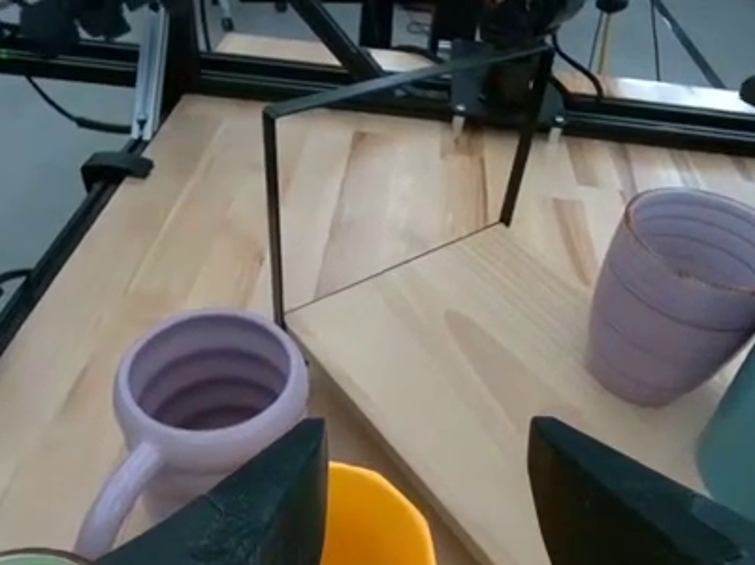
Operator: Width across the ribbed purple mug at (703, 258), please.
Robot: 7.8cm
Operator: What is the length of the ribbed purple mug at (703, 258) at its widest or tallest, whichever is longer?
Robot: 12.2cm
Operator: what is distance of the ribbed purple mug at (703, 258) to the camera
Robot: 34.7cm
